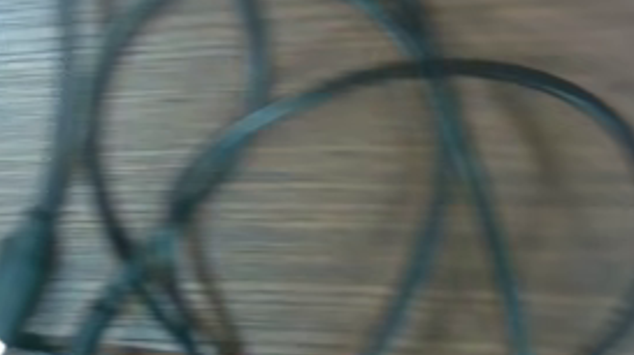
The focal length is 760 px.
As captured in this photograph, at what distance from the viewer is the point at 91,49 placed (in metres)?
0.173

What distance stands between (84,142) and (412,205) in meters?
0.079

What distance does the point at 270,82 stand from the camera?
0.556 feet

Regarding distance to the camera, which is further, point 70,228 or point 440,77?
point 70,228

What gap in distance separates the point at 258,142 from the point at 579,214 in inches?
2.76

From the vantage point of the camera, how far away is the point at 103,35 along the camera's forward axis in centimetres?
17.2

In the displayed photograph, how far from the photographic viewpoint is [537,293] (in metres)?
0.173

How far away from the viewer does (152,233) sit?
7.18 inches

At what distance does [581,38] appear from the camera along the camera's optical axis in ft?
0.520

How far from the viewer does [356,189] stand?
17.3 centimetres

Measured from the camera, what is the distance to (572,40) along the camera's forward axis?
159 millimetres

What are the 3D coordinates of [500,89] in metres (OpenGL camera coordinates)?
(0.037, 0.018, -0.163)

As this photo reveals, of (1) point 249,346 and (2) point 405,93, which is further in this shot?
(1) point 249,346

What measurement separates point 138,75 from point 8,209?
52mm

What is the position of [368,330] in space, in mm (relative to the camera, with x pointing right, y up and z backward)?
(11, -36, -181)

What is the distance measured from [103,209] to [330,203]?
0.057 m

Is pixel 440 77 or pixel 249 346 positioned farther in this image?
pixel 249 346

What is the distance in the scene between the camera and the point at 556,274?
0.171 m

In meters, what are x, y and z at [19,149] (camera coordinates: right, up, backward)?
(-0.075, 0.007, -0.182)
